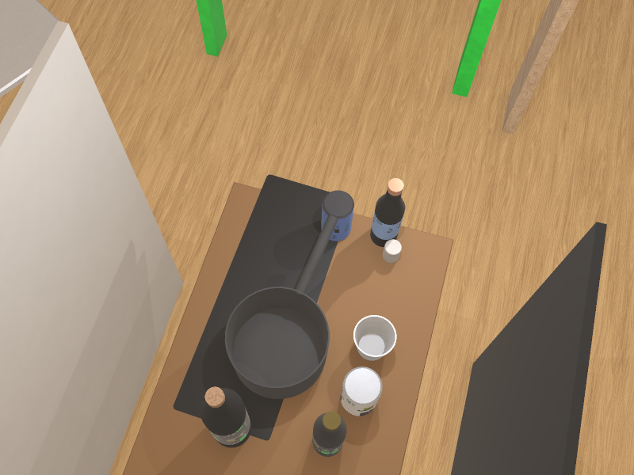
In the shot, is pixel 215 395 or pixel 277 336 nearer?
pixel 215 395

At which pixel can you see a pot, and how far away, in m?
(280, 334), 1.469 m

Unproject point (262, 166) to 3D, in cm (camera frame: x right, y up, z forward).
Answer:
(-20.3, 26.5, 265.3)

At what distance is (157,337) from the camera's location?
7.619 ft

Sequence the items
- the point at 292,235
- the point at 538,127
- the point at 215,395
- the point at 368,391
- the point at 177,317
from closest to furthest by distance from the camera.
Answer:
the point at 215,395, the point at 368,391, the point at 292,235, the point at 177,317, the point at 538,127

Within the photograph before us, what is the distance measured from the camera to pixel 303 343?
1.462 metres

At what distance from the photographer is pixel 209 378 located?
4.700 feet

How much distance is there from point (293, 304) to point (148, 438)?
38.6cm

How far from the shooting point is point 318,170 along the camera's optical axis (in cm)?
265.0

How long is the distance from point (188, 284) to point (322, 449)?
1.269 meters

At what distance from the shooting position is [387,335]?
4.710 feet

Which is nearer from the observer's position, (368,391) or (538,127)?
(368,391)

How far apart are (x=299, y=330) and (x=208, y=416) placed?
1.103 ft

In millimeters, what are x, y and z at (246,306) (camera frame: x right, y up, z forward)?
(-140, -138, 1416)

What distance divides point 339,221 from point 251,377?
364mm

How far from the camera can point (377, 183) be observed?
263.2cm

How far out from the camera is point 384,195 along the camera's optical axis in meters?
1.412

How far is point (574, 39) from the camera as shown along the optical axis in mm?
2922
